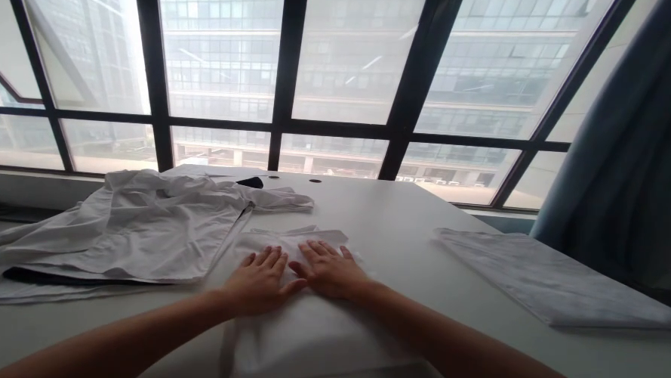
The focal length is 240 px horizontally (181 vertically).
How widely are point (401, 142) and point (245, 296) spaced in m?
1.70

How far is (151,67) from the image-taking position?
1.24 meters

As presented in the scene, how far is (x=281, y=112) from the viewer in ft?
4.97

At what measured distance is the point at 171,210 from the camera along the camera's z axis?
0.56 m

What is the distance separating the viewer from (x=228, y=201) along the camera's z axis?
65.0 cm

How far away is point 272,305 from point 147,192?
1.931ft

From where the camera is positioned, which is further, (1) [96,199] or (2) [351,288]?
(1) [96,199]

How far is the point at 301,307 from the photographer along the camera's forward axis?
330 millimetres

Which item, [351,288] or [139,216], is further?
[139,216]

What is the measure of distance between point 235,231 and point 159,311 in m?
0.34

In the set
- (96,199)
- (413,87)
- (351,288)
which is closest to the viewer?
(351,288)

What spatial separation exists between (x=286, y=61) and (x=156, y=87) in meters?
0.85

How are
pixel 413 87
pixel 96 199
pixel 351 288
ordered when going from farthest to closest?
1. pixel 413 87
2. pixel 96 199
3. pixel 351 288

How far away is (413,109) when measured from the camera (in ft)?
5.62

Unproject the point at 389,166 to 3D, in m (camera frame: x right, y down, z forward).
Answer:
(0.365, -0.218, 1.900)

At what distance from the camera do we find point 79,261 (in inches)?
12.86

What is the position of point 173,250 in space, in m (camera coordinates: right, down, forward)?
(-0.316, 0.164, 0.415)

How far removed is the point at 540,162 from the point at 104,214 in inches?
182.78

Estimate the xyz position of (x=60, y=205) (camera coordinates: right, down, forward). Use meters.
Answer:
(-2.197, 0.184, 1.470)

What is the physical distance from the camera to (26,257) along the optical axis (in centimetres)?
30.7

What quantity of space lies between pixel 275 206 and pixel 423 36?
5.310 ft

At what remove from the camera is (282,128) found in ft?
5.18
